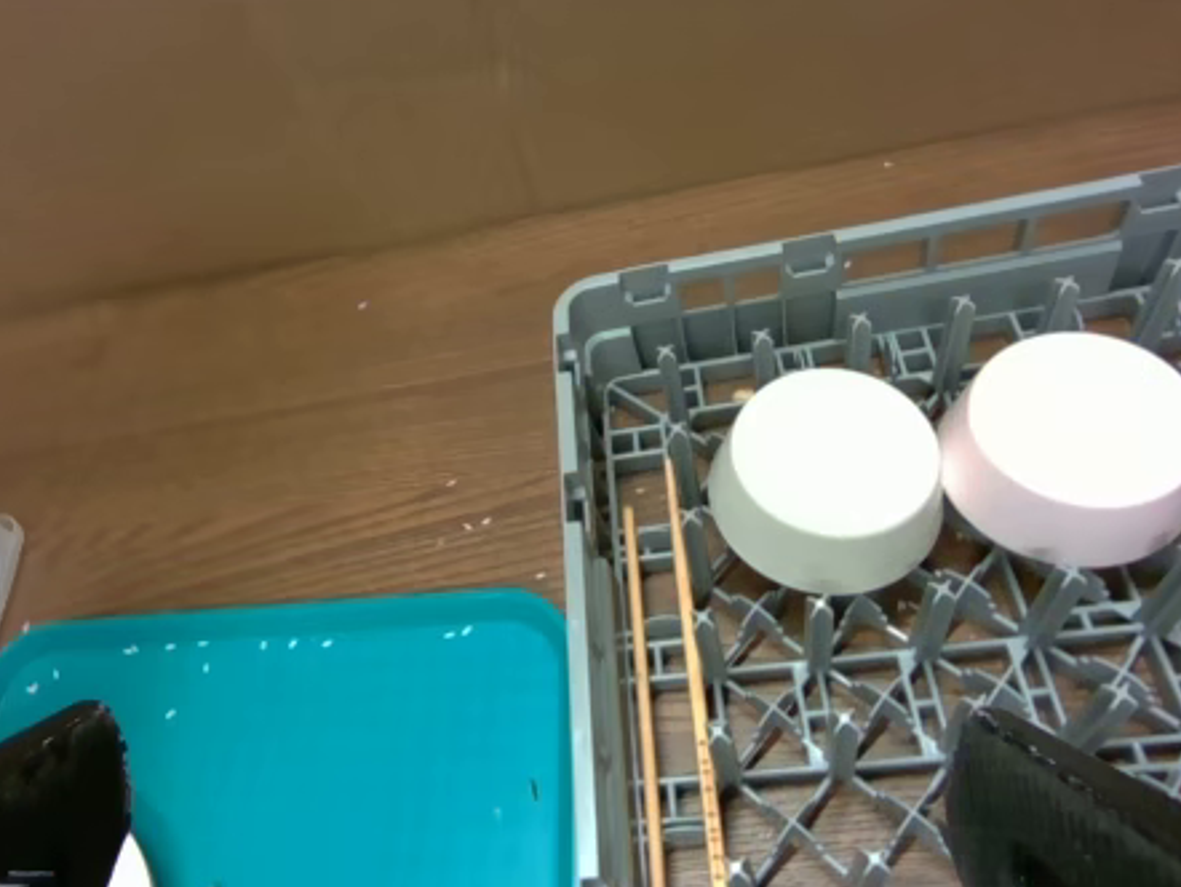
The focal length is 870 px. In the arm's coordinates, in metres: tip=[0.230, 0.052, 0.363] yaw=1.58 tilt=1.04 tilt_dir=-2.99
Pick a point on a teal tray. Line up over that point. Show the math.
Teal tray: at (343, 728)
Going straight down, the gripper lands: below the image
Error right in the image: about -0.209 m
Error up in the image: about 0.115 m
Image right, in the arm's axes = (cos(yaw), sin(yaw)) = (cos(1.58), sin(1.58)) = (-0.009, 1.000)
Image up, in the arm's axes = (-sin(yaw), cos(yaw)) = (-1.000, -0.009)
Move = error right * image right + error up * image up = -0.209 * (-0.009, 1.000) + 0.115 * (-1.000, -0.009) = (-0.113, -0.210) m
New position = tip + move = (0.230, 0.052) + (-0.113, -0.210) = (0.117, -0.158) m
Length of the move = sqrt((-0.113)^2 + (-0.210)^2) = 0.238 m
Already lined up (within 0.02 m)? 0.238 >= 0.02, so no
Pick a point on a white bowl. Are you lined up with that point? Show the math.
White bowl: at (824, 476)
Going straight down, the gripper lands: below the image
Error right in the image: about 0.072 m
Error up in the image: about 0.190 m
Image right, in the arm's axes = (cos(yaw), sin(yaw)) = (cos(1.58), sin(1.58)) = (-0.009, 1.000)
Image up, in the arm's axes = (-sin(yaw), cos(yaw)) = (-1.000, -0.009)
Move = error right * image right + error up * image up = 0.072 * (-0.009, 1.000) + 0.190 * (-1.000, -0.009) = (-0.191, 0.070) m
New position = tip + move = (0.230, 0.052) + (-0.191, 0.070) = (0.039, 0.122) m
Length of the move = sqrt((-0.191)^2 + 0.070^2) = 0.203 m
Lined up (within 0.02 m)? 0.203 >= 0.02, so no
